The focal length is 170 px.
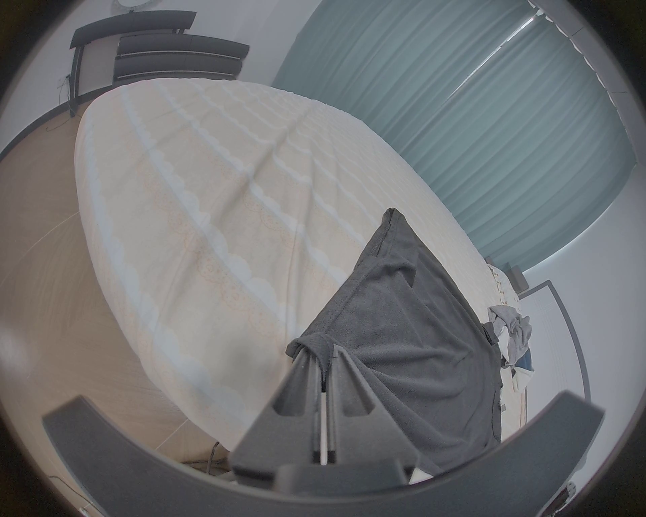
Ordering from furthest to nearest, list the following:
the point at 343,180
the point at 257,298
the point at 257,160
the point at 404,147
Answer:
1. the point at 404,147
2. the point at 343,180
3. the point at 257,160
4. the point at 257,298

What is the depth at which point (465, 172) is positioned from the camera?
108.0cm

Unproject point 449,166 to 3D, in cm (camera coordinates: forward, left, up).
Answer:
(113.5, -104.1, 75.3)

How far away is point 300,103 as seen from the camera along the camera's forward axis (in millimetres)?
479

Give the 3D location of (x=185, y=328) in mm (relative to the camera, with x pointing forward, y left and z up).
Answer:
(92, 90, -46)

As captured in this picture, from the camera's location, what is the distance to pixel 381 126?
4.116 ft

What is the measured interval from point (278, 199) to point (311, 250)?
0.232 ft

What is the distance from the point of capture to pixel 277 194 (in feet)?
0.636

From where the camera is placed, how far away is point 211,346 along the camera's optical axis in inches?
3.79

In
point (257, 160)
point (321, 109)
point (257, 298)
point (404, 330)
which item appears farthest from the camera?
point (321, 109)

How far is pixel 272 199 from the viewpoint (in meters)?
0.186

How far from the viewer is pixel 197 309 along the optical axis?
0.101 metres

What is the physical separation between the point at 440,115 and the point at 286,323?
172.7 cm

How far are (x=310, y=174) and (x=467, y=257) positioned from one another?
0.776m

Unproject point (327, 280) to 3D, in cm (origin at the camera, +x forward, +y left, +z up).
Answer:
(17.3, -0.5, -2.2)

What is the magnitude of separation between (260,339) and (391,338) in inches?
5.08

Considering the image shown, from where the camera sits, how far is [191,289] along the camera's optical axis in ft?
0.342

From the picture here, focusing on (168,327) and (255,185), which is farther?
(255,185)

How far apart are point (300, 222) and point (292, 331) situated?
11.3cm

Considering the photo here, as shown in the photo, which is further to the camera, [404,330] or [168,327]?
[404,330]

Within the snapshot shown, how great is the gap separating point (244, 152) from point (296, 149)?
10.8 cm

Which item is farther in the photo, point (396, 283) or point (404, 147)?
point (404, 147)

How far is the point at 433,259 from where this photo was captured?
0.330 m
